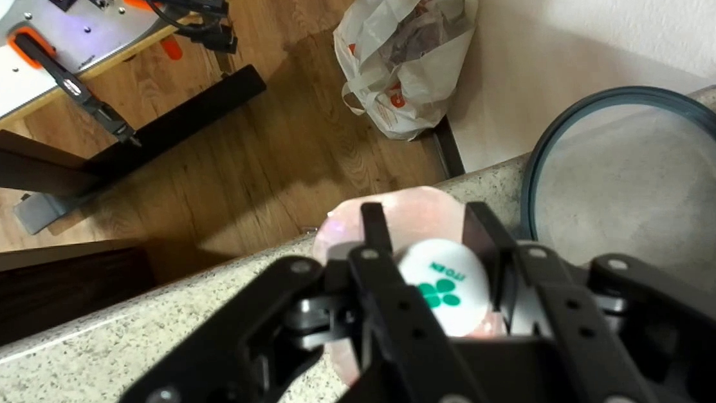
Q1. Is the separation between pixel [344, 111] and the camera under 90cm? Return JSON.
A1. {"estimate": false}

Q2. What distance separates the round lid located at [636, 190] from the camera? Give it in centimetres. Return JSON.
A2. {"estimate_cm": 54.2}

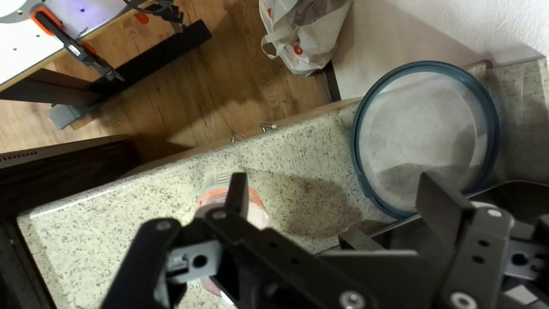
Q3. Is the separation between the round lid located at [424, 137] and the camera under 85cm? Return JSON.
A3. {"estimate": true}

Q4. What distance separates pixel [207, 87] from the camera? Give it in centimetres. Return JSON.
A4. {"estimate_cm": 133.6}

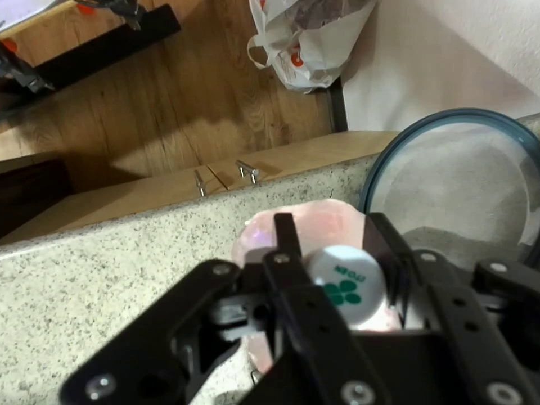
Q5. Is the separation between the counter located at [64, 304] and the camera under 80cm? Return JSON.
A5. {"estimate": true}

Q6. What distance separates the round dark-rimmed lid located at [464, 180] from the camera? Give it in centimetres. Return JSON.
A6. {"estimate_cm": 57.1}

